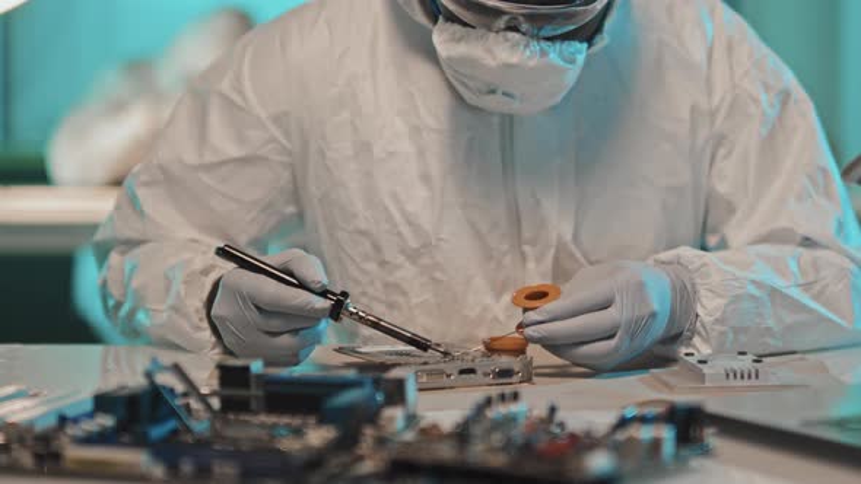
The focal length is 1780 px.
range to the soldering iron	158 cm
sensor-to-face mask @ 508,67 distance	166 cm
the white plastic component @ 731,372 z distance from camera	145 cm
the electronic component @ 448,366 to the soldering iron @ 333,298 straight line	16 cm
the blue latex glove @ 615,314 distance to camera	158 cm
